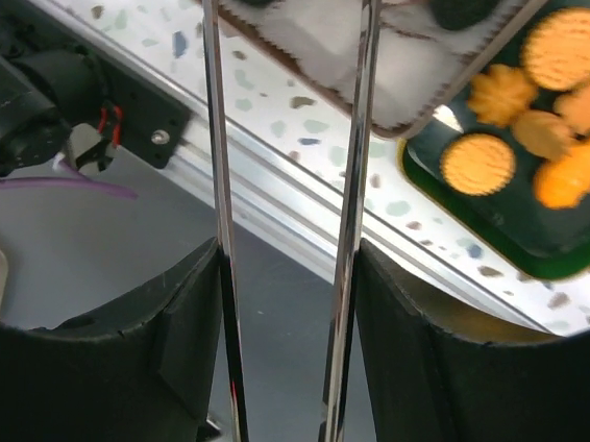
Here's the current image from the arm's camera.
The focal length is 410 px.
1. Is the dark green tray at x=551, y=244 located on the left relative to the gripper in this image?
no
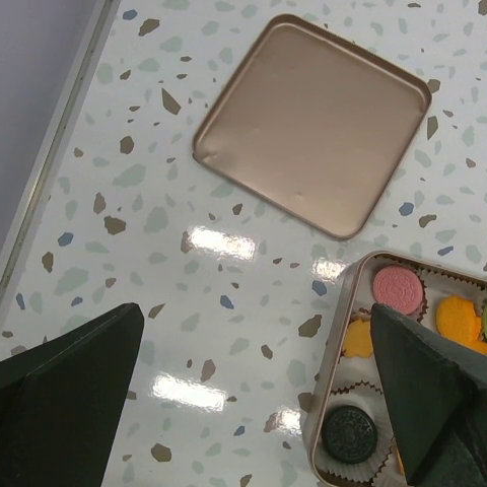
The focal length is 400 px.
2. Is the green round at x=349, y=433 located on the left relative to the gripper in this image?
no
